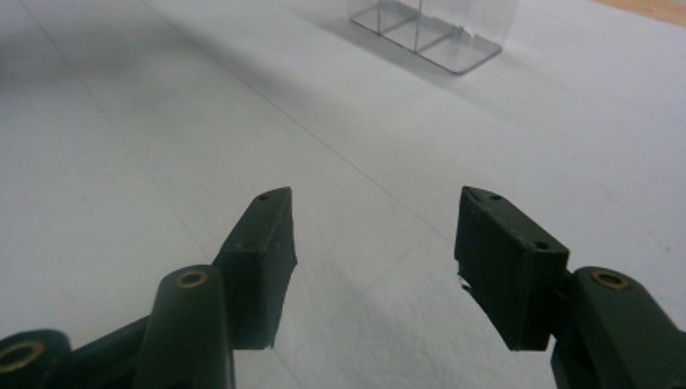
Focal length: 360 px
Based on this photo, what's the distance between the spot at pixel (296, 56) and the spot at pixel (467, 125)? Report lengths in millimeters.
147
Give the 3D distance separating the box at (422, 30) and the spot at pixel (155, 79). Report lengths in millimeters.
207
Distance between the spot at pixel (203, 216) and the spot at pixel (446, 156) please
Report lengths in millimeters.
141
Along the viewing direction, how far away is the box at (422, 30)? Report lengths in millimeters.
265
